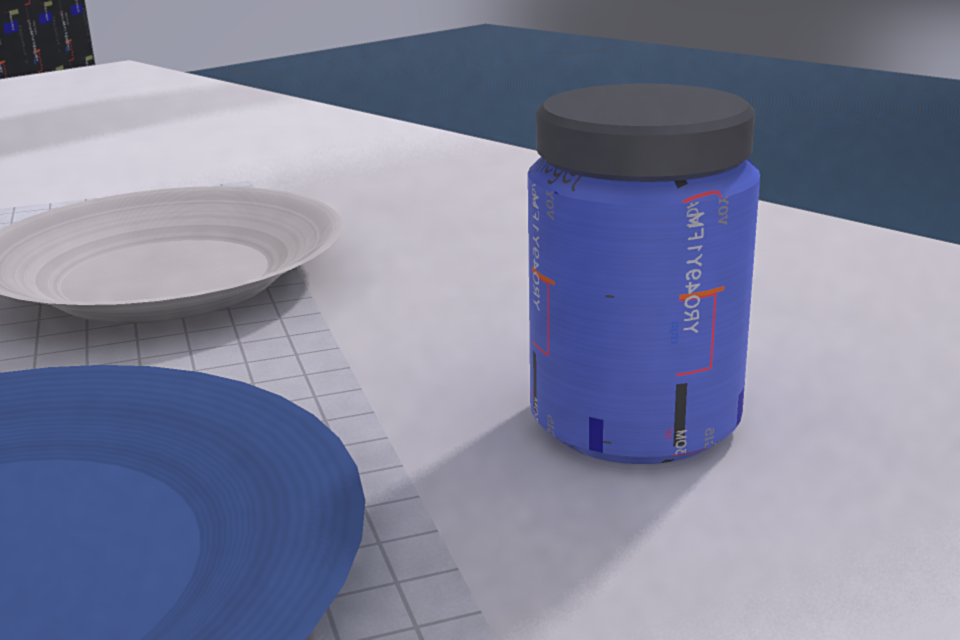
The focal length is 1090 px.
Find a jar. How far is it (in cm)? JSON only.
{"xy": [641, 268], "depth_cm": 29.5}
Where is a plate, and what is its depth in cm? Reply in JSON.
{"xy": [162, 251], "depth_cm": 50.4}
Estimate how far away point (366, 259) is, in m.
0.499
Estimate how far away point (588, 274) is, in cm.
30.1
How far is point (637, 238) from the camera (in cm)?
29.2
